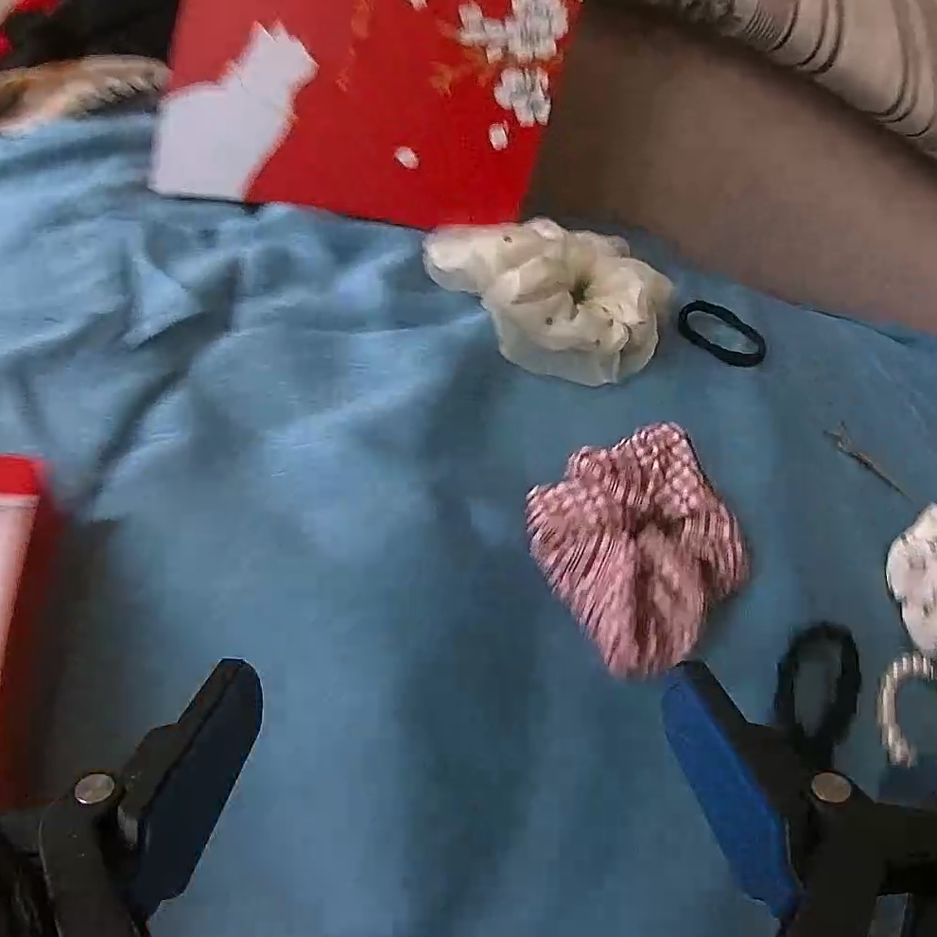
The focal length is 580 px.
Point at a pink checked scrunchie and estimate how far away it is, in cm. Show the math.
Location: (634, 544)
Edges: (581, 448), (696, 644)
Size in pixels = sqrt((696 - 581)^2 + (644 - 448)^2) = 227 px
True size: about 7.6 cm
Depth = focal length * true size / size in pixels = 580 * 7.6 / 227 = 19.4 cm
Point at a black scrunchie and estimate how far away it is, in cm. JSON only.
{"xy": [819, 690], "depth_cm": 18.6}
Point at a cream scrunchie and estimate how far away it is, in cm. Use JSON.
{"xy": [563, 303], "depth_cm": 25.4}
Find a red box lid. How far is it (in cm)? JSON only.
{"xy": [374, 38], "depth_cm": 24.4}
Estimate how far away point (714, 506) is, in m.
0.194
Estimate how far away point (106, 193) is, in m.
0.283
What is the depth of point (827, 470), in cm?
26.7
